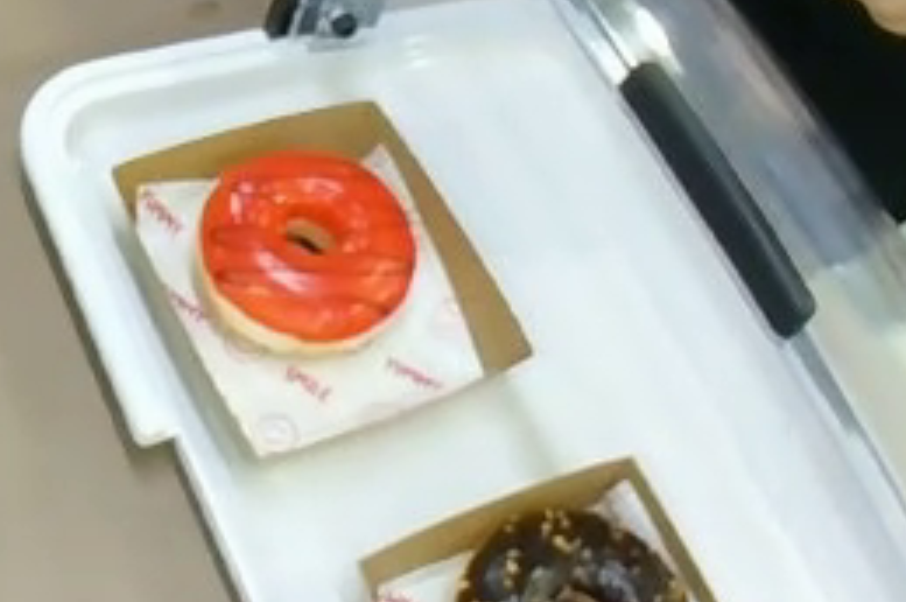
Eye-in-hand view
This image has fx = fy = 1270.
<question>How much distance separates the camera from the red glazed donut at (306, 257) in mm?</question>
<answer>505</answer>
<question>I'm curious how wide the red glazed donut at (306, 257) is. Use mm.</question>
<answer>87</answer>
